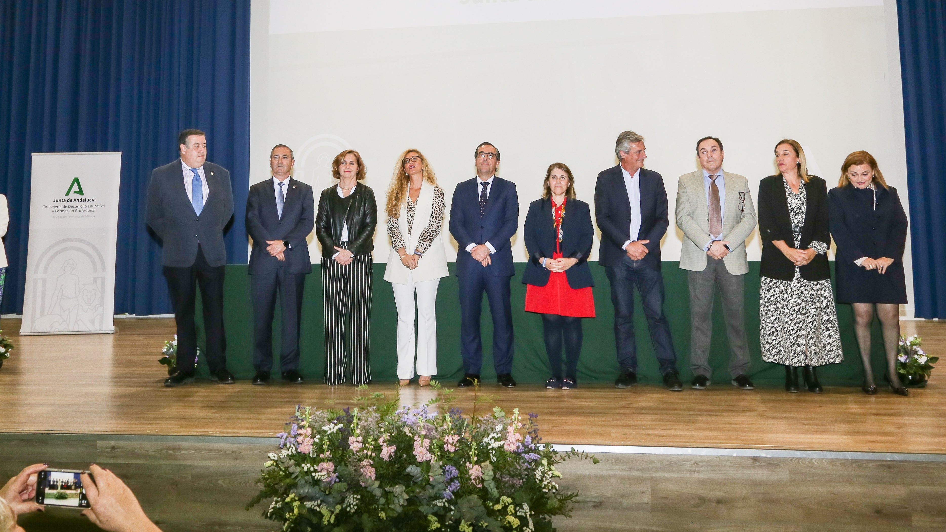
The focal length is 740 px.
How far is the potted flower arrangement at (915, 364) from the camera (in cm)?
401.6
